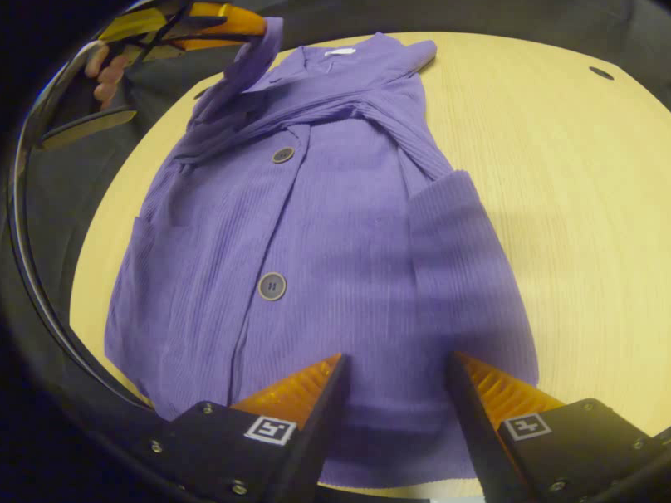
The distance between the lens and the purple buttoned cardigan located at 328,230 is 17.8 cm.
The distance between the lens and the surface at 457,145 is 18.2 cm.
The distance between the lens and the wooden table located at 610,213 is 11.6 cm.
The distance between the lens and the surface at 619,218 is 11.2 cm.
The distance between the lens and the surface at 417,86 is 21.2 cm.
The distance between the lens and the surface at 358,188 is 18.5 cm.
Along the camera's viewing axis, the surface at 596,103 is 16.0 cm out.
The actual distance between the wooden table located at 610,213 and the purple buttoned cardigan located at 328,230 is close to 21.7 cm.
